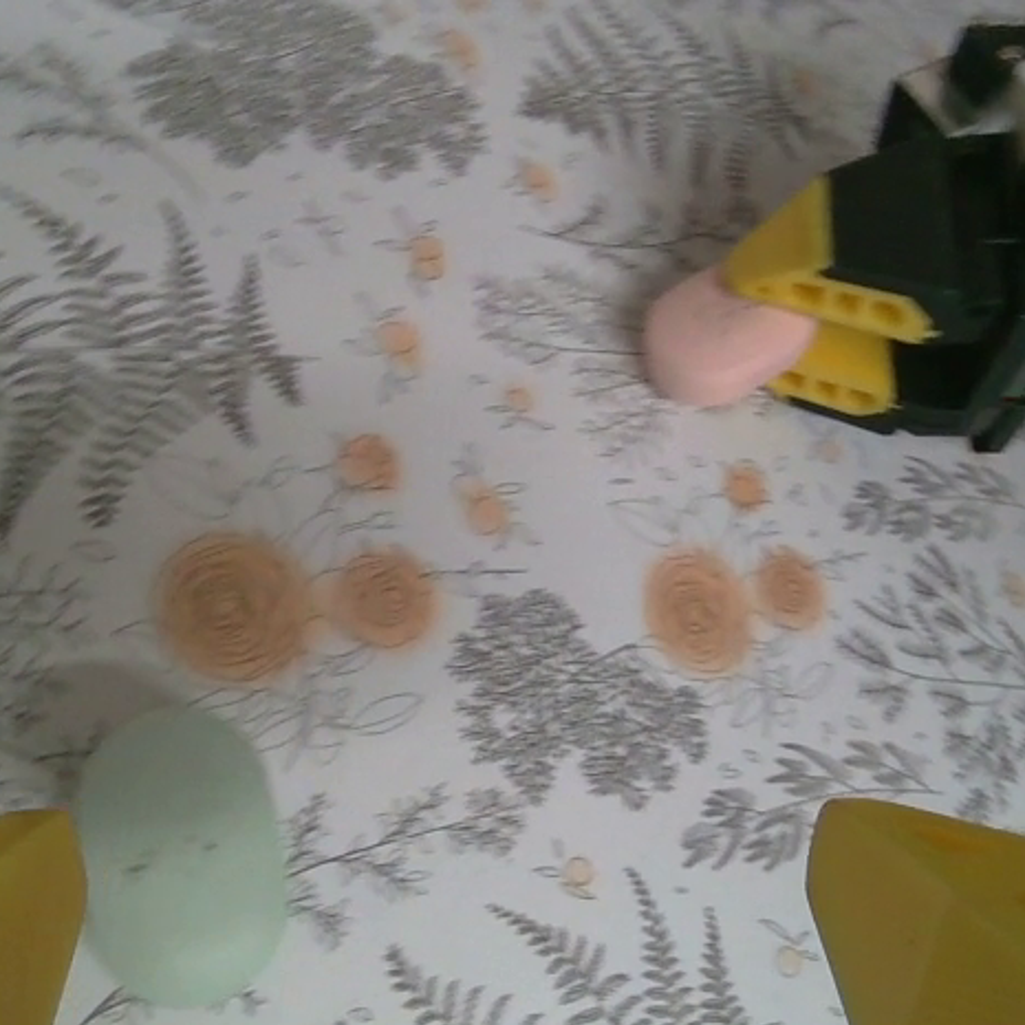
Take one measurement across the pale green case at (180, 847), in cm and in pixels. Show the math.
Physical size ≈ 6.0 cm
Endpoints: (164, 707), (199, 1005)
Size in the image = √((199 − 164)² + (1005 − 707)²) = 300 px
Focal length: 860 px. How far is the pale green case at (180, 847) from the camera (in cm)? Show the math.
Depth = focal length × physical size / size in the image = 860 × 6.0 / 300 = 17.2 cm
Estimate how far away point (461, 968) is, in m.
0.21
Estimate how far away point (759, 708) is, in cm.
27.3
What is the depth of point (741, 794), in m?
0.26
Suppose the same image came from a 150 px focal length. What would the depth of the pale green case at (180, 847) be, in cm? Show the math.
Depth = focal length × physical size / size in the image = 150 × 6.0 / 300 = 3.0 cm
